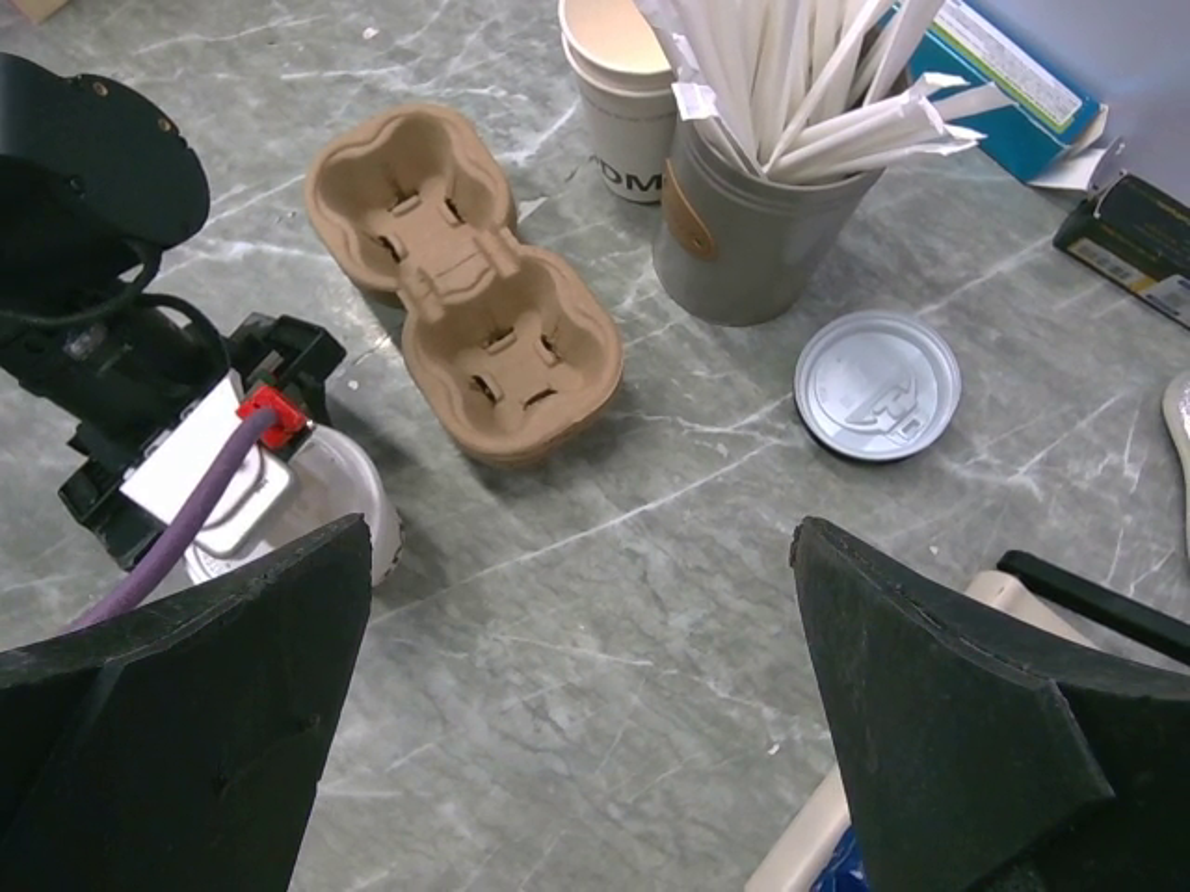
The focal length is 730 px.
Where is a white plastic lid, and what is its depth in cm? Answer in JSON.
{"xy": [878, 381], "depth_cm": 44.0}
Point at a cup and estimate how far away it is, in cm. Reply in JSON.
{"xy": [608, 45], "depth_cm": 36.7}
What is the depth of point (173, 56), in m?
0.500
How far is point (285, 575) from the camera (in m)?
0.109
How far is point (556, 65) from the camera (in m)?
0.510
